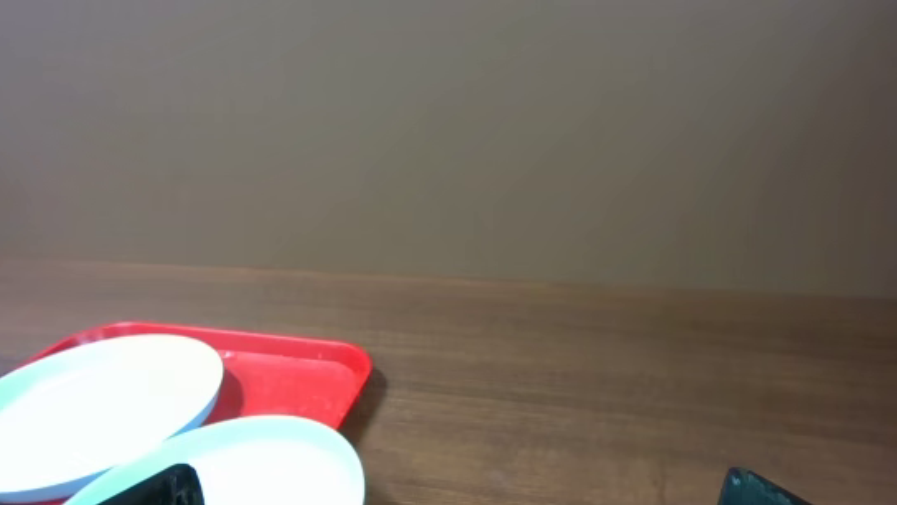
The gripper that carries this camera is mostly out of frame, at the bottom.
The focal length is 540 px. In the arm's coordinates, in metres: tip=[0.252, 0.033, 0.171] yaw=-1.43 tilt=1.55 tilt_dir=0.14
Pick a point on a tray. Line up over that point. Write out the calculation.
Tray: pixel (291, 377)
Where the gripper would land: below the picture
Offset right in the picture ≈ -0.145 m
Offset up in the picture ≈ 0.303 m
Picture right, in the arm's axes = (cos(yaw), sin(yaw)) = (cos(-1.43), sin(-1.43)) = (0.140, -0.990)
Picture up, in the arm's axes = (-sin(yaw), cos(yaw)) = (0.990, 0.140)
Move = offset right × picture right + offset up × picture up = -0.145 × (0.140, -0.990) + 0.303 × (0.990, 0.140) = (0.280, 0.186) m
Target = tip + move = (0.252, 0.033) + (0.280, 0.186) = (0.532, 0.219) m
Distance to move = √(0.280² + 0.186²) = 0.336 m
Already lined up (within 0.02 m)? 0.336 ≥ 0.02, so no
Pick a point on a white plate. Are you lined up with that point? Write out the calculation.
White plate: pixel (89, 406)
Where the gripper would land: below the picture
Offset right in the picture ≈ -0.292 m
Offset up in the picture ≈ 0.264 m
Picture right, in the arm's axes = (cos(yaw), sin(yaw)) = (cos(-1.43), sin(-1.43)) = (0.140, -0.990)
Picture up, in the arm's axes = (-sin(yaw), cos(yaw)) = (0.990, 0.140)
Move = offset right × picture right + offset up × picture up = -0.292 × (0.140, -0.990) + 0.264 × (0.990, 0.140) = (0.220, 0.326) m
Target = tip + move = (0.252, 0.033) + (0.220, 0.326) = (0.472, 0.359) m
Distance to move = √(0.220² + 0.326²) = 0.393 m
Lined up (within 0.02 m)? 0.393 ≥ 0.02, so no
